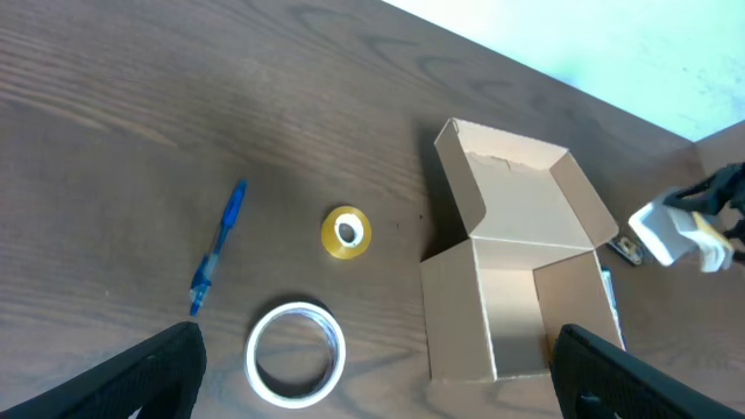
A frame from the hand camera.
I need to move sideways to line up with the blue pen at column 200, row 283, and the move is 157 millimetres left.
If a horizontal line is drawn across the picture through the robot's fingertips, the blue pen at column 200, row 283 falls above it.
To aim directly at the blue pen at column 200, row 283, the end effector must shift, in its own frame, down.
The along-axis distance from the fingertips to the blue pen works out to 206 millimetres.
